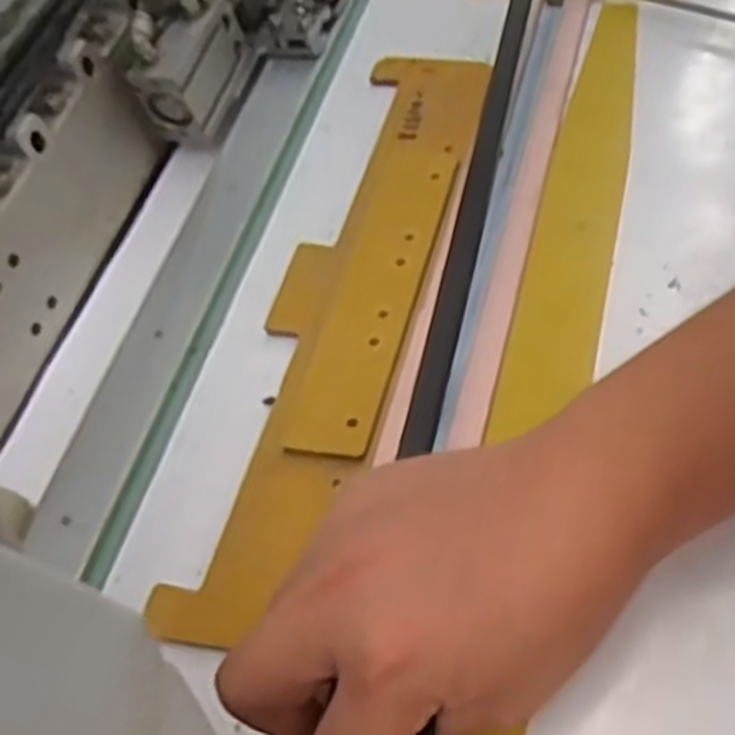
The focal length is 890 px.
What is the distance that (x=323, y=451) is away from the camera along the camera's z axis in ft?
1.206

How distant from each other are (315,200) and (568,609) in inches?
10.68

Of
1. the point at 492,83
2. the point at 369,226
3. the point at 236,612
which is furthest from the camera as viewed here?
the point at 492,83

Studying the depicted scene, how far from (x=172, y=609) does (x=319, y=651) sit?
0.109m

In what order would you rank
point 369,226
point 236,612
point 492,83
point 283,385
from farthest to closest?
point 492,83
point 369,226
point 283,385
point 236,612

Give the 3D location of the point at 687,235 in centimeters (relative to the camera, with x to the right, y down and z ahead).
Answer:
(14.7, -6.1, 39.0)

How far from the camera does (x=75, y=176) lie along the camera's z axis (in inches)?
17.53

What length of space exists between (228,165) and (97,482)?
181mm

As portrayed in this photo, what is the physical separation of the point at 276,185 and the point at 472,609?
0.934 ft

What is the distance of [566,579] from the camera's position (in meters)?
0.242

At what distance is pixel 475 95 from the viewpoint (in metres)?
0.479

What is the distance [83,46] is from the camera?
0.446 meters

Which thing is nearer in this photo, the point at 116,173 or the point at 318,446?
the point at 318,446

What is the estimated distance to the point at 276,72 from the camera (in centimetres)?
51.9

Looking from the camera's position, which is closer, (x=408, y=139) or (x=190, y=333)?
(x=190, y=333)

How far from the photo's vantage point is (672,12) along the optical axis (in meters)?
0.476

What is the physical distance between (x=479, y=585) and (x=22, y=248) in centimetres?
27.3

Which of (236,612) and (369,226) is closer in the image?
(236,612)

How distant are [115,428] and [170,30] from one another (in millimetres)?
207

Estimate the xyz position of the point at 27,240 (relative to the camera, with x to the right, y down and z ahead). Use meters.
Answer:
(-0.139, -0.053, 0.424)

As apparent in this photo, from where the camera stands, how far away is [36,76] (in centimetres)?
44.0

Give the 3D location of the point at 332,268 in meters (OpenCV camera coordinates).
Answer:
(-0.013, -0.045, 0.426)

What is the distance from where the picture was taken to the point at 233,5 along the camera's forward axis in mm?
516
